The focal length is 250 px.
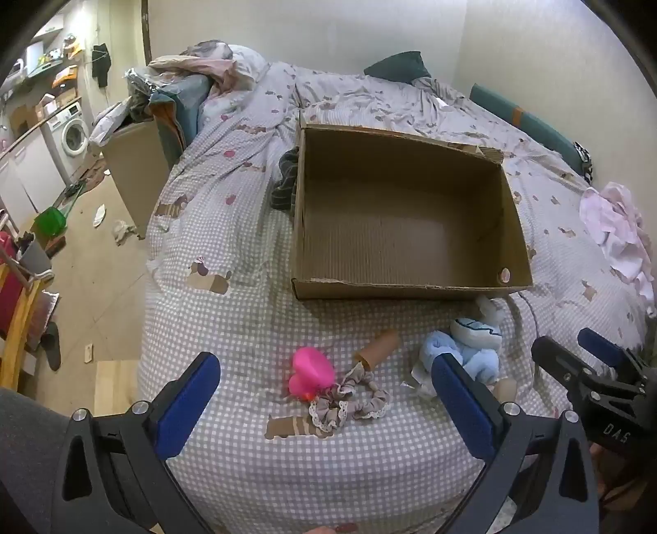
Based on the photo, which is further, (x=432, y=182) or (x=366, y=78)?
(x=366, y=78)

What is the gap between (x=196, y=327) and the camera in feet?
0.85

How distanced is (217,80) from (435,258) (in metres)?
0.70

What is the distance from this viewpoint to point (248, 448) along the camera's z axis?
0.593ft

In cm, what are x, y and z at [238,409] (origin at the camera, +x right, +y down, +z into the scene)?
(-8.5, 12.6, 21.2)

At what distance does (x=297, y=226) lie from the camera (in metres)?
0.22

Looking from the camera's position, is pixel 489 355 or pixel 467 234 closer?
pixel 489 355

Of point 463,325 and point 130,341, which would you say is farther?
point 130,341

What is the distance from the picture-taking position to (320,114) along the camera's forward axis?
24.70 inches

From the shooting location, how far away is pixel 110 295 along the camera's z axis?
82.0cm

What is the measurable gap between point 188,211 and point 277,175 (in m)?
0.18

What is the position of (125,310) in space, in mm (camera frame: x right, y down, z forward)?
(-823, 126, 793)

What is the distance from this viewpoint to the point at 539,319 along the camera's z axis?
0.27m

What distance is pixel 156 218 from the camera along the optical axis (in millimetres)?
405

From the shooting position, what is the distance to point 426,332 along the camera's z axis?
0.890ft

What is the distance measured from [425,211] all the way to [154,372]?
423 millimetres

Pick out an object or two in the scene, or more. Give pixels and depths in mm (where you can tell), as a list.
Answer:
- blue plush toy (472,341): 224 mm
- green dustpan (51,222)
- washing machine (72,132)
- cardboard tube (378,348): 254 mm
- laundry bin (136,164): 612 mm
- frilly scrunchie (349,401): 220 mm

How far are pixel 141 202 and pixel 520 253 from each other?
1116mm
